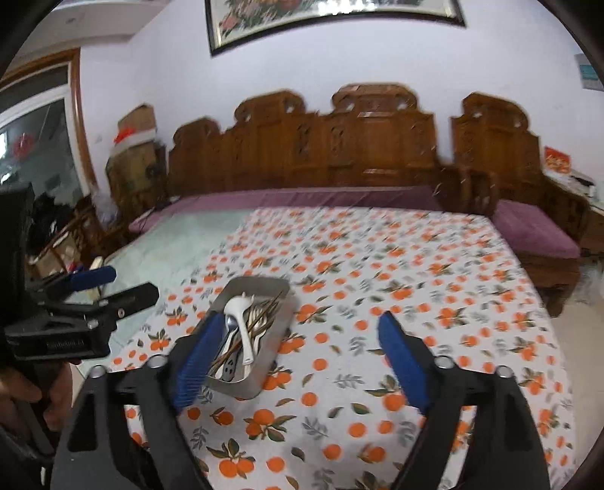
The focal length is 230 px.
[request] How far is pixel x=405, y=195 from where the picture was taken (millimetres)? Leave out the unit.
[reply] 1119
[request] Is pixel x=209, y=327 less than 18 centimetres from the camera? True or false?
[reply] true
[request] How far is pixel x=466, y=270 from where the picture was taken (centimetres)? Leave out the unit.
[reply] 41.7
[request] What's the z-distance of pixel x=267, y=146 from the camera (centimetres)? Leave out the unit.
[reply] 143.5
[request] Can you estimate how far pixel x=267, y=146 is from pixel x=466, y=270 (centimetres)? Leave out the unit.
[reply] 139.9
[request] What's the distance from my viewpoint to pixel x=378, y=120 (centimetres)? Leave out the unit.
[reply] 114.4
